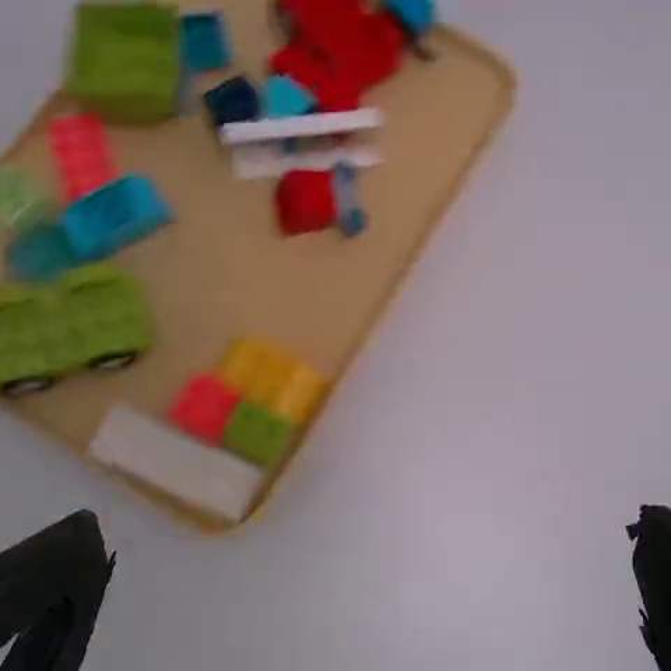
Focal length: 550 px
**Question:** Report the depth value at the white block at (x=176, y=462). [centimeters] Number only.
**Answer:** 31.6

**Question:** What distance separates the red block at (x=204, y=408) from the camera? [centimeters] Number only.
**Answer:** 31.4

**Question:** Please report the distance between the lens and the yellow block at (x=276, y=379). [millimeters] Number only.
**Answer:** 326

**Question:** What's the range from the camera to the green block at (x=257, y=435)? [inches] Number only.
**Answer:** 12.3

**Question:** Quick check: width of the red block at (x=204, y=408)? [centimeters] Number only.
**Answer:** 3.2

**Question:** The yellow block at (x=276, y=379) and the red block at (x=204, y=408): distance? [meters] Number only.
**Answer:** 0.044

